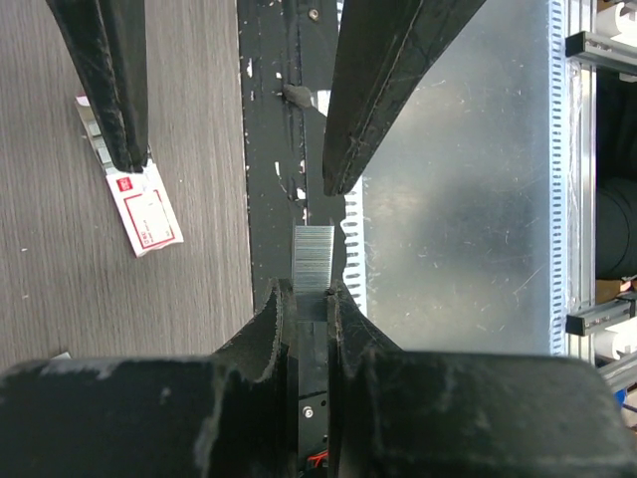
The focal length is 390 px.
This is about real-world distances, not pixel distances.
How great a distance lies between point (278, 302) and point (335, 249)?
29.2 centimetres

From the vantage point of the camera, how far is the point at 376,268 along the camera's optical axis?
1.418 feet

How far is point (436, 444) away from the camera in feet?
0.099

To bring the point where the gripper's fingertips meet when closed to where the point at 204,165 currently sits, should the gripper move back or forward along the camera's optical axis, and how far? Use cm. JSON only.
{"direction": "forward", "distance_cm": 19.4}

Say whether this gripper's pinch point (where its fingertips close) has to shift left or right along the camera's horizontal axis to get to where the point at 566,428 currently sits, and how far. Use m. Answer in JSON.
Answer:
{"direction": "right", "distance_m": 0.023}

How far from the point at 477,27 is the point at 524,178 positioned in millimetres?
209

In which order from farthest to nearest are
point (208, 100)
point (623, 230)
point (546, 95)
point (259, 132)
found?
point (623, 230)
point (546, 95)
point (259, 132)
point (208, 100)

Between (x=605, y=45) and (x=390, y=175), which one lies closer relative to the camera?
(x=390, y=175)

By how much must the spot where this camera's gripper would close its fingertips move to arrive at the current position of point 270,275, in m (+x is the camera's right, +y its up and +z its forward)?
(-0.044, -0.015, 0.227)

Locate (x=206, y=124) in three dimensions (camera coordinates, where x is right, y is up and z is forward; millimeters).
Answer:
(-99, 102, 342)

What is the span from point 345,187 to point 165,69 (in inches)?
11.29

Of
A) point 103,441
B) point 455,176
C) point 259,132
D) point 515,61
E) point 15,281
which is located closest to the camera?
point 103,441

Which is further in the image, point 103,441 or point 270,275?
point 270,275

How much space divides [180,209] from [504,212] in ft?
1.363

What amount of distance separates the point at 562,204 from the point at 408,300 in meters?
0.323

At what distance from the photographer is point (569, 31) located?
0.579m

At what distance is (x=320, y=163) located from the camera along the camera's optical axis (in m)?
0.377

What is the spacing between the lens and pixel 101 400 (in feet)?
0.105

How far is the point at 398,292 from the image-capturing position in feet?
1.470

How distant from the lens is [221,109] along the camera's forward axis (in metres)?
0.348

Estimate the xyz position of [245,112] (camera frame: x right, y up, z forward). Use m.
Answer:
(-0.068, 0.118, 0.358)

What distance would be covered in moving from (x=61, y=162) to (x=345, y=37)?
0.278m

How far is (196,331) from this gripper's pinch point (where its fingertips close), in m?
0.231

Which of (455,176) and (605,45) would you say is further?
(605,45)

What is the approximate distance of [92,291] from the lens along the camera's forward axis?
30.6 cm

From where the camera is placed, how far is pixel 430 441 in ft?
0.099

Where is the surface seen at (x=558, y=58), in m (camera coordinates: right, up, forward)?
(0.353, 0.270, 0.570)
